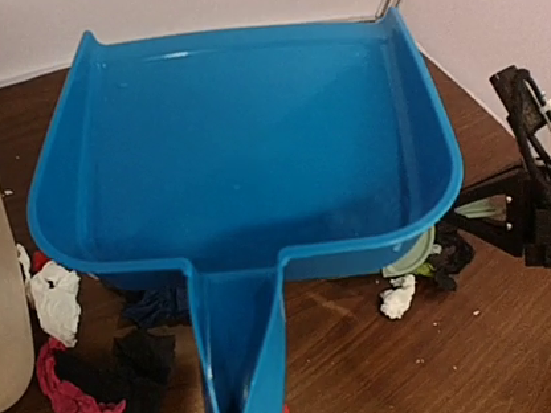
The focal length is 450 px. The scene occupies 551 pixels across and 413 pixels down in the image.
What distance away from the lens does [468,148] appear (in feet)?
2.08

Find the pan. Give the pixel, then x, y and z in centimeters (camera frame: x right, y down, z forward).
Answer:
[247, 155], at (-0.9, -1.6, 13.9)

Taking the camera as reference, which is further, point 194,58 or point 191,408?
point 191,408

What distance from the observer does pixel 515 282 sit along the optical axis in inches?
19.36

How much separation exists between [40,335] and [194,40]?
0.27m

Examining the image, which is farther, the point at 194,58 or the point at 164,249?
the point at 194,58

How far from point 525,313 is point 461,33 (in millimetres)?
555

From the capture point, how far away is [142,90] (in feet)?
0.49

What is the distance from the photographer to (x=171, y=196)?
134 millimetres

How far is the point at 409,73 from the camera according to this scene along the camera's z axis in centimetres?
14.1

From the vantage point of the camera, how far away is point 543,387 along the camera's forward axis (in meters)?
0.41

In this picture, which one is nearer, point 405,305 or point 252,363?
point 252,363

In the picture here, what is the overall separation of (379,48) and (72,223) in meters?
0.12

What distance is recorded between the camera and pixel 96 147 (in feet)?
0.47

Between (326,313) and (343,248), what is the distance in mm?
322

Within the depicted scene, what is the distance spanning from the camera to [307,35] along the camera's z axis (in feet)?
0.52

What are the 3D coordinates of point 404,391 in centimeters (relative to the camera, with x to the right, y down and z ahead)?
(12.0, 16.7, 37.2)

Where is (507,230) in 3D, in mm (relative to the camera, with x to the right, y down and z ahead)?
(181, 19, 315)
